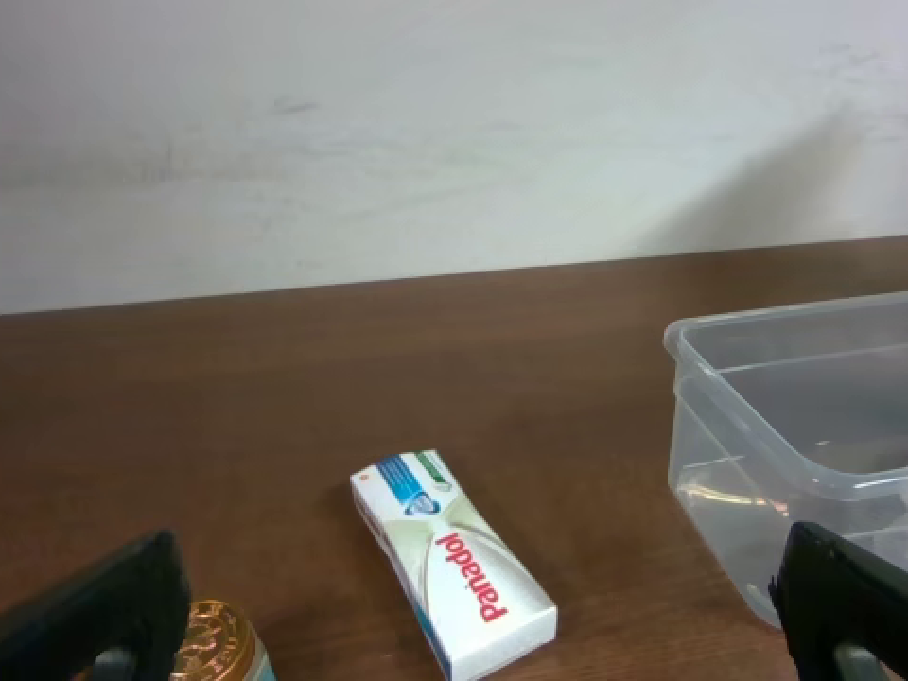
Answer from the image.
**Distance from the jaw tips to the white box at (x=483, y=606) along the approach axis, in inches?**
4.5 in

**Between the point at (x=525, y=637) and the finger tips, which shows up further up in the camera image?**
the finger tips

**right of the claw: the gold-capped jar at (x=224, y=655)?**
no

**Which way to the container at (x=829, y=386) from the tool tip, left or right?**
right

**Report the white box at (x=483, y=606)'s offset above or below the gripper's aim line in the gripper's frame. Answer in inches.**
down by 5.6 in

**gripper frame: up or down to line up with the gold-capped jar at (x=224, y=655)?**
down

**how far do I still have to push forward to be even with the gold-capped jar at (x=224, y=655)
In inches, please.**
2.9 in

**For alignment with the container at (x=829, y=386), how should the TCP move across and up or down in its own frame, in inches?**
right by 8.0 in and down by 4.4 in

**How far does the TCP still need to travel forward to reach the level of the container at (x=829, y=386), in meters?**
0.242 m

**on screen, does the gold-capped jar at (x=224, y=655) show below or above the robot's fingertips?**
below

